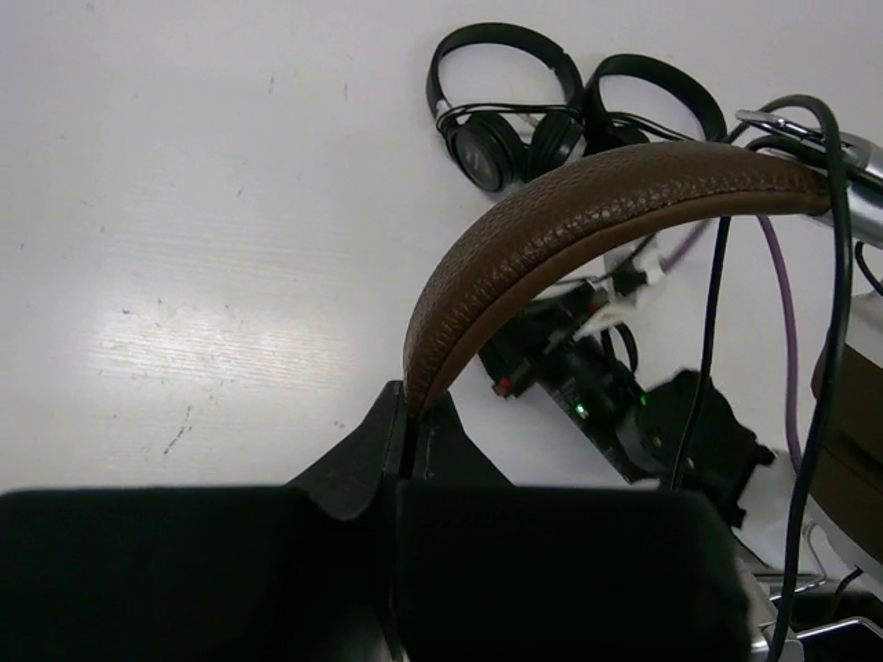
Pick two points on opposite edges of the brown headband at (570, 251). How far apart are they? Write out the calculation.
Physical size ≈ 7.6 cm
Edges: (408, 335), (760, 154)
Size in pixels = sqrt((760 - 408)^2 + (335 - 154)^2) = 396 px
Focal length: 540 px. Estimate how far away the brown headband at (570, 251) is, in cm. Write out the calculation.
Depth = focal length * physical size / size in pixels = 540 * 7.6 / 396 = 10.4 cm
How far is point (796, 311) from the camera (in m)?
0.565
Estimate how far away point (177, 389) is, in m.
0.423
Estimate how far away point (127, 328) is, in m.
0.420
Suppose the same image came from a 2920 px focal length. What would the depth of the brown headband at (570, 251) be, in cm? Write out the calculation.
Depth = focal length * physical size / size in pixels = 2920 * 7.6 / 396 = 56.0 cm
